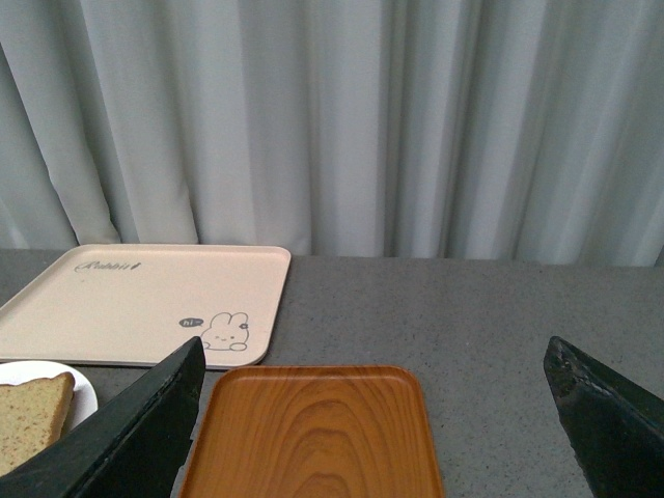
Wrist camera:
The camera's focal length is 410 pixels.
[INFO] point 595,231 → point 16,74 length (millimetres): 859
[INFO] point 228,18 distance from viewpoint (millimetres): 495
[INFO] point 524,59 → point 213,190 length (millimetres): 467
